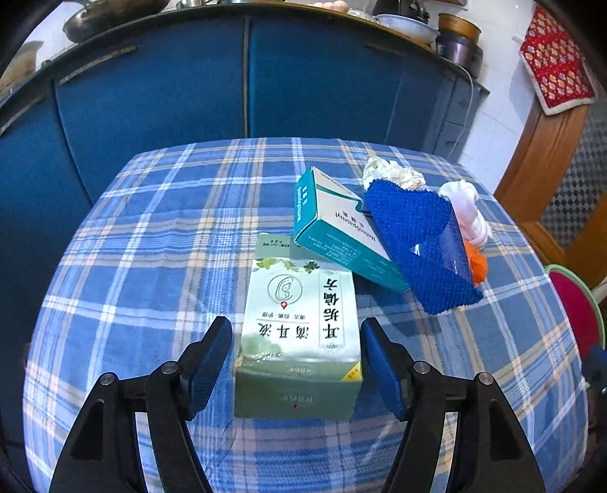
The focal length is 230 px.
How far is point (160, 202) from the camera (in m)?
0.201
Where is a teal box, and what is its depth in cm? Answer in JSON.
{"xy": [332, 226], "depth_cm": 10.4}
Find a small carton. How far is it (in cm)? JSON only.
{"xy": [298, 361], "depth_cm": 9.7}
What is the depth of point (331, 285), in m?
0.122
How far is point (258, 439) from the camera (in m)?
0.090
